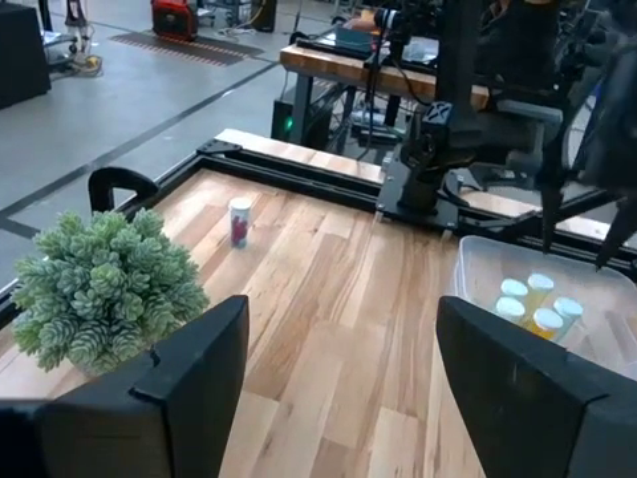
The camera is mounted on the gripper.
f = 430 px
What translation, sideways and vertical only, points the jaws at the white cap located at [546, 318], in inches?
right 9 and down 6
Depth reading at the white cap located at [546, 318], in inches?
17
